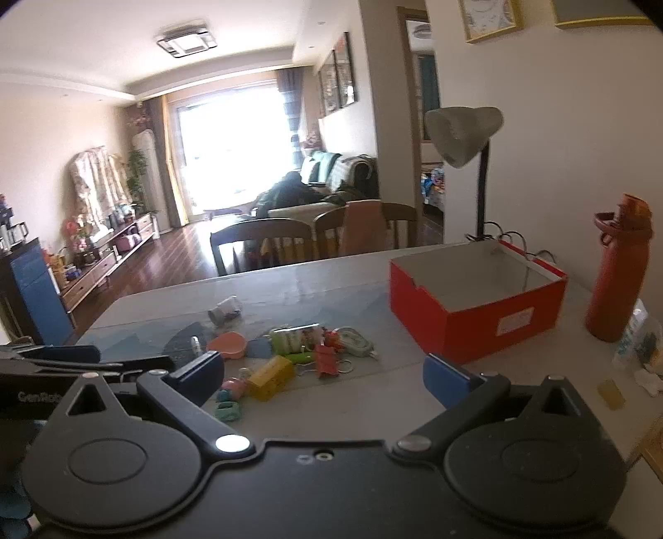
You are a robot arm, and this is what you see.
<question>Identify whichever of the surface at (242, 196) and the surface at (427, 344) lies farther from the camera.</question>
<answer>The surface at (242, 196)</answer>
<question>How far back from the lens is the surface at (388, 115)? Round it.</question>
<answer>~195 centimeters</answer>
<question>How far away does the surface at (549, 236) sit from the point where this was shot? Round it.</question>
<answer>~70 centimeters</answer>
